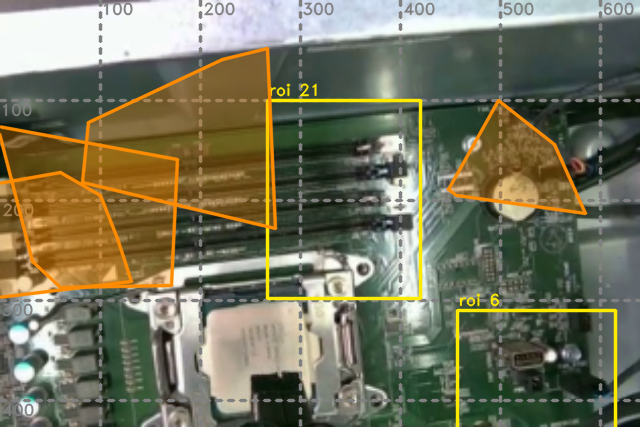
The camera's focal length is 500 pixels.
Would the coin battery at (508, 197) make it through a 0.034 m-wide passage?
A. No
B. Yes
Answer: B
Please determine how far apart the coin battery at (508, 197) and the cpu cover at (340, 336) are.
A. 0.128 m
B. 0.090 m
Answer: B
